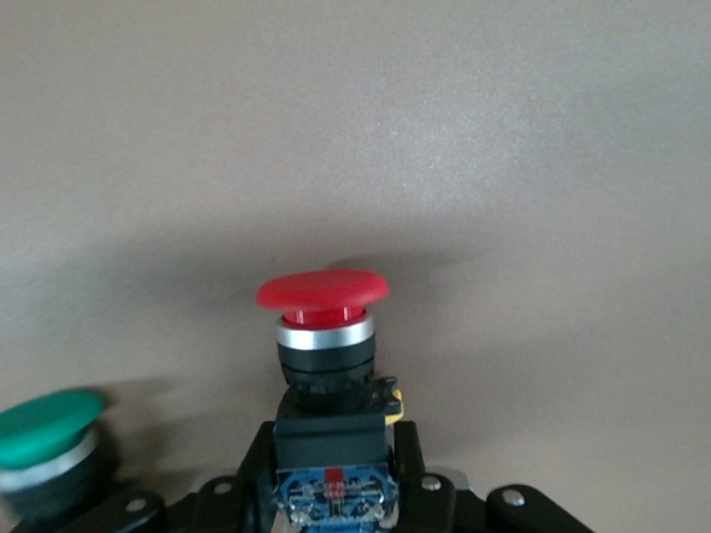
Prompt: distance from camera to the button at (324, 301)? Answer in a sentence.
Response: The z-distance from the camera to the button at (324, 301) is 0.135 meters.

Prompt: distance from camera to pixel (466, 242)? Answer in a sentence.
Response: The z-distance from the camera to pixel (466, 242) is 0.163 meters.

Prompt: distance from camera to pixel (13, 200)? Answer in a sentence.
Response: The z-distance from the camera to pixel (13, 200) is 0.164 meters.

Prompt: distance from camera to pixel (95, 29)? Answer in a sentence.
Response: The z-distance from the camera to pixel (95, 29) is 0.156 meters.

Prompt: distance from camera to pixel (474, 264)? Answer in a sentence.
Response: The z-distance from the camera to pixel (474, 264) is 0.164 meters.

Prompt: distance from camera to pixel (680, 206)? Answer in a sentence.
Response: The z-distance from the camera to pixel (680, 206) is 0.160 meters.

